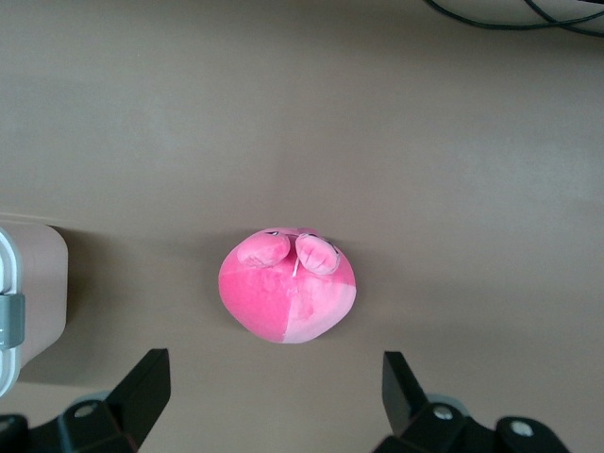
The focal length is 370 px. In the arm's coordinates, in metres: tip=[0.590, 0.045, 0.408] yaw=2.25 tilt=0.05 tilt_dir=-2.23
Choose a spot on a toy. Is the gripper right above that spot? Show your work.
Toy: pixel (286, 282)
Going straight down, the gripper lands at: (295, 262)
Gap right in the picture ≈ -0.011 m
Gap up in the picture ≈ -0.025 m
Picture right, in the arm's axes = (cos(yaw), sin(yaw)) = (cos(2.25), sin(2.25)) = (-0.628, 0.778)
Picture up, in the arm's axes = (-sin(yaw), cos(yaw)) = (-0.778, -0.628)
Move = gap right × picture right + gap up × picture up = -0.011 × (-0.628, 0.778) + (-0.025) × (-0.778, -0.628) = (0.026, 0.007) m
Goal = tip + move = (0.590, 0.045) + (0.026, 0.007) = (0.616, 0.052) m
Distance to move = √(0.026² + 0.007²) = 0.027 m
Lined up (within 0.02 m)? 0.027 ≥ 0.02, so no
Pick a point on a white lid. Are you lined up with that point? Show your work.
White lid: pixel (9, 254)
Going straight down, the gripper lands at: (295, 262)
Gap right in the picture ≈ -0.337 m
Gap up in the picture ≈ 0.012 m
Picture right, in the arm's axes = (cos(yaw), sin(yaw)) = (cos(2.25), sin(2.25)) = (-0.628, 0.778)
Picture up, in the arm's axes = (-sin(yaw), cos(yaw)) = (-0.778, -0.628)
Move = gap right × picture right + gap up × picture up = -0.337 × (-0.628, 0.778) + 0.012 × (-0.778, -0.628) = (0.202, -0.270) m
Goal = tip + move = (0.590, 0.045) + (0.202, -0.270) = (0.792, -0.225) m
Distance to move = √(0.202² + (-0.270)²) = 0.337 m
Lined up (within 0.02 m)? 0.337 ≥ 0.02, so no
